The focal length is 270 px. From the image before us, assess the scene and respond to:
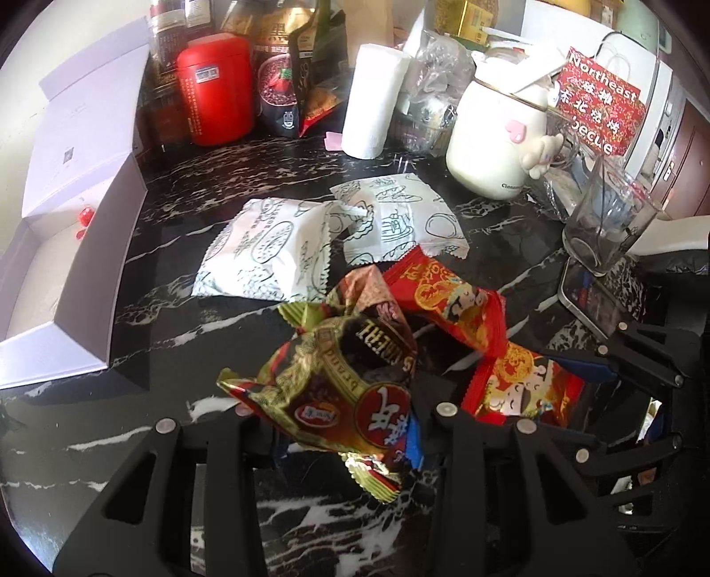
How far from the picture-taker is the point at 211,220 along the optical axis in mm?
219

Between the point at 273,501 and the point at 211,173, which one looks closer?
the point at 273,501

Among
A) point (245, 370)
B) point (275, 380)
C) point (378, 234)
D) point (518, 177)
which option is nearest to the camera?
point (275, 380)

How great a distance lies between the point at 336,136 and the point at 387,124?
0.239 feet

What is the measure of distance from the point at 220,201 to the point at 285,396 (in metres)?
0.23

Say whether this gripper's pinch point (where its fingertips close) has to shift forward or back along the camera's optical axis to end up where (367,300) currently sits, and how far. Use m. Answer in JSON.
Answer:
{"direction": "back", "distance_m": 0.050}

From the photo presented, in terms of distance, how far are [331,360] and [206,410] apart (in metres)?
0.11

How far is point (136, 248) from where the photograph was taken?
0.20 m

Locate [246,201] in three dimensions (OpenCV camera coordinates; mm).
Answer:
(-95, -78, 237)

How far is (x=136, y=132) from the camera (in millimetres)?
262

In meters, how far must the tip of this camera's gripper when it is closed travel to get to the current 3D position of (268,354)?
0.05

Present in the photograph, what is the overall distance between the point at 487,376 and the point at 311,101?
37.9 centimetres

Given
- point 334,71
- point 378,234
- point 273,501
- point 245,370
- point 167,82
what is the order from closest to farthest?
point 273,501
point 245,370
point 378,234
point 167,82
point 334,71

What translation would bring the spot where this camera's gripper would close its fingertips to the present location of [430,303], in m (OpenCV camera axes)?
(0.043, -0.025, 0.004)

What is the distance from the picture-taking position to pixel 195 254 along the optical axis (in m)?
0.19

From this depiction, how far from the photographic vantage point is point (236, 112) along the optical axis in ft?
0.97

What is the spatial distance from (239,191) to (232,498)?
26.0 centimetres

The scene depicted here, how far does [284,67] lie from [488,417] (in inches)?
15.37

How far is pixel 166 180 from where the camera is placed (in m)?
0.27

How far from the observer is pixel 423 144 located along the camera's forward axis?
0.29m

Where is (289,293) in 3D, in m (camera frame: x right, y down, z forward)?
(-0.029, 0.004, 0.135)

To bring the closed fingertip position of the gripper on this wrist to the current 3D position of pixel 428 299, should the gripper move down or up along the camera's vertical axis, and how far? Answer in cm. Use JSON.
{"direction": "up", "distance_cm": 2.7}

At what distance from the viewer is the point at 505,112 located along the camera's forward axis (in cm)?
17.7

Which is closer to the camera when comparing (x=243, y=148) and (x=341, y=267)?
(x=341, y=267)

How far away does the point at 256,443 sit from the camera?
0.220 feet

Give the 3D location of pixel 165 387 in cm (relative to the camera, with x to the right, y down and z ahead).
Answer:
(-11.0, 6.2, 13.0)

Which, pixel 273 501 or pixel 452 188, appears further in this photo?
pixel 452 188
